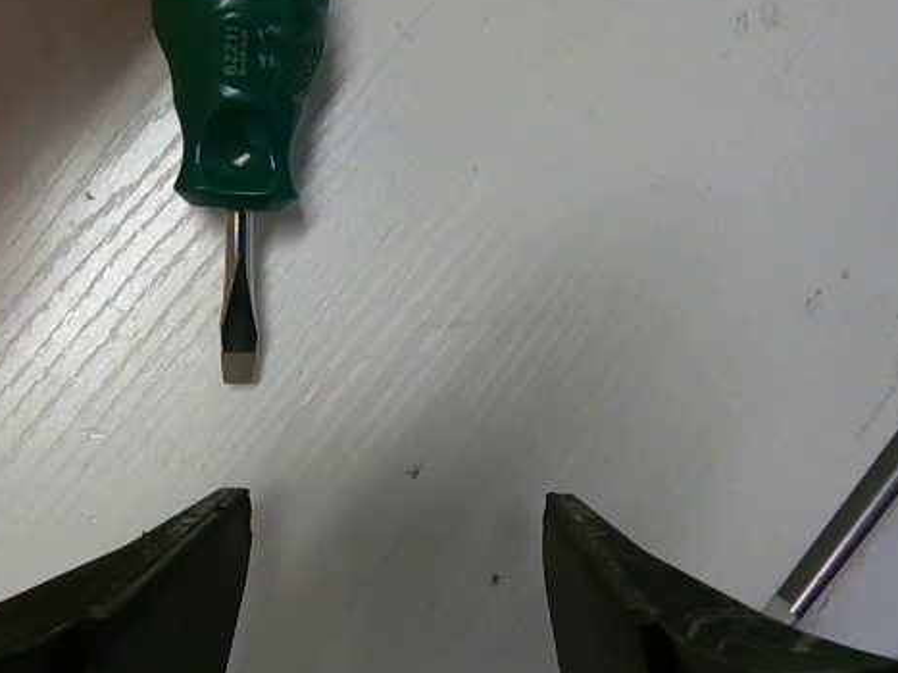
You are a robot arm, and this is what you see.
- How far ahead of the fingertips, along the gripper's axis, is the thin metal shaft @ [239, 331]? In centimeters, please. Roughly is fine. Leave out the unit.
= 4
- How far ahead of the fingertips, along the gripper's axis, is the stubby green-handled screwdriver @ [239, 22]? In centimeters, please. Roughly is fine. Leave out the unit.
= 6
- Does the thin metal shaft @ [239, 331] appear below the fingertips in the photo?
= no
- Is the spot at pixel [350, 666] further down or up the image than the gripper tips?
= down
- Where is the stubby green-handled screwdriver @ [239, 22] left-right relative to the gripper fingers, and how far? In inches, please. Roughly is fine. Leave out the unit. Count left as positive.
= +1
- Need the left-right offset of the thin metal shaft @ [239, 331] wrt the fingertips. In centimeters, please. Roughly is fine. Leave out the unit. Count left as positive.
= +3
